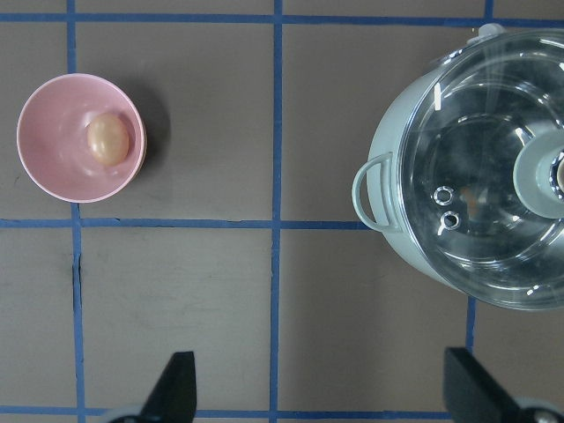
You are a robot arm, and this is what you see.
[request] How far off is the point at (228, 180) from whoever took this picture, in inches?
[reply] 19.1 inches.
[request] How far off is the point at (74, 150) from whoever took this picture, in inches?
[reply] 18.5 inches.
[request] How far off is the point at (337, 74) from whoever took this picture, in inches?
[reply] 18.7 inches.
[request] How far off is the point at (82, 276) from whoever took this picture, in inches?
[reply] 19.4 inches.
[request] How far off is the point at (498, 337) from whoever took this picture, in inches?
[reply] 19.5 inches.
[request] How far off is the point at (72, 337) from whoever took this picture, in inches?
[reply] 19.6 inches.
